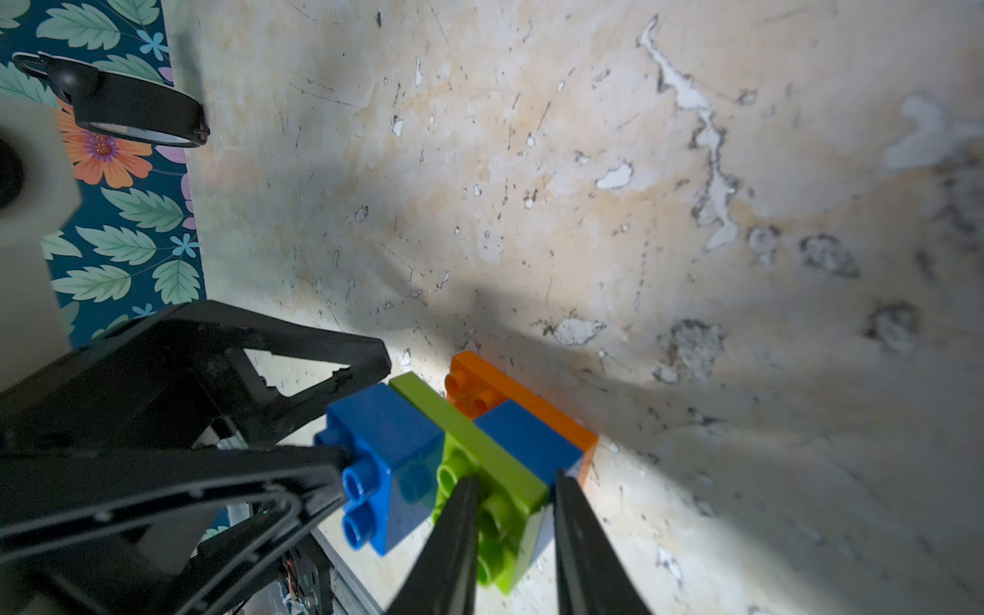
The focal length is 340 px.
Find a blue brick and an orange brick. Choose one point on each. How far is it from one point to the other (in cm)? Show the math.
Blue brick: pixel (391, 436), depth ≈ 9.6 cm
Orange brick: pixel (479, 387), depth ≈ 12.7 cm
Offset across the image ≈ 2.3 cm
Depth offset = 12.7 − 9.6 = 3.1 cm
Straight-line distance = √(offset across the image² + depth offset²) = √(2.3² + 3.1²) = 3.9 cm
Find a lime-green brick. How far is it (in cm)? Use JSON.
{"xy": [514, 492], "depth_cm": 8.6}
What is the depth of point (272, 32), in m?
0.22
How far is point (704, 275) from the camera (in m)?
0.09
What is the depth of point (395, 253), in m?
0.17
